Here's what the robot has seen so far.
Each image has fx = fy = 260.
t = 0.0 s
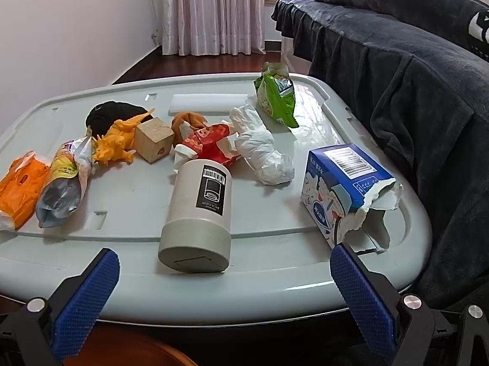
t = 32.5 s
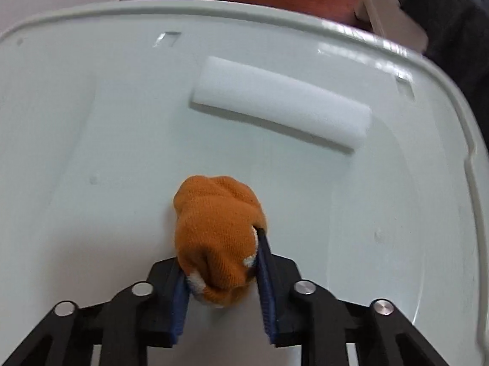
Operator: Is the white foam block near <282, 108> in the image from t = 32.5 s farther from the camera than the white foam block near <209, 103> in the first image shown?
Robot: No
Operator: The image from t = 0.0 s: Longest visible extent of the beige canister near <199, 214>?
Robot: 3.4 inches
